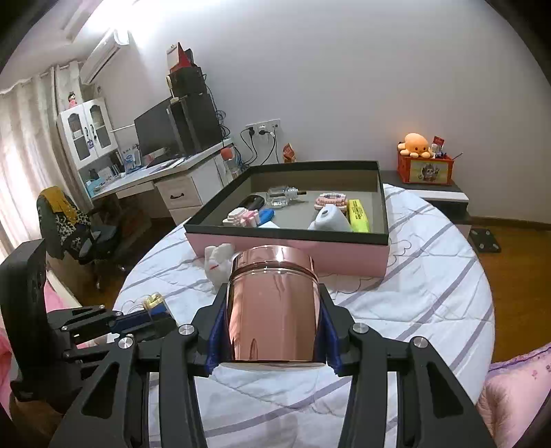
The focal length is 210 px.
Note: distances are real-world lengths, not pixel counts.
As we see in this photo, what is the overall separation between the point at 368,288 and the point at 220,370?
0.554ft

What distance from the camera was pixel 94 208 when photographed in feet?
5.162

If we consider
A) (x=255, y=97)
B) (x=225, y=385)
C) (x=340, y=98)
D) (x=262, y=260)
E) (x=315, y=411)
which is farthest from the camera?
(x=255, y=97)

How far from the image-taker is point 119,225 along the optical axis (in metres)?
1.573

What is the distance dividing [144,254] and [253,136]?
1453 millimetres

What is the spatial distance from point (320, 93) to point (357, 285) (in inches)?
47.48

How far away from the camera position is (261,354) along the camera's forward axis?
6.8 centimetres

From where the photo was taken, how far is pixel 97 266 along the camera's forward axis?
1.673 metres

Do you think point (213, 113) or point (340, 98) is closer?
point (340, 98)

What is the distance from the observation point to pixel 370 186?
358 mm

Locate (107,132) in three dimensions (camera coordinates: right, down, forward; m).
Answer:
(-1.762, -1.115, 1.560)

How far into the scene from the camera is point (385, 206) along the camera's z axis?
0.731 feet

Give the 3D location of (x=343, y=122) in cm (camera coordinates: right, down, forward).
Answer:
(42.4, -67.4, 107.9)

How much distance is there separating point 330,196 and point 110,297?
184.0 cm

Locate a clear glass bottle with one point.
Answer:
[281,195]

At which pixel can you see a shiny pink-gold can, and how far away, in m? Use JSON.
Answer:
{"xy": [274, 307], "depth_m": 0.078}

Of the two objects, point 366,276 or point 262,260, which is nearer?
point 262,260

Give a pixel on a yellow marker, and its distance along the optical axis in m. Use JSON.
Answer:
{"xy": [358, 215], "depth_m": 0.282}

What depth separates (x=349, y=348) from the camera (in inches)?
2.62

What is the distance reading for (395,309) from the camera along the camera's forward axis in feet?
0.564
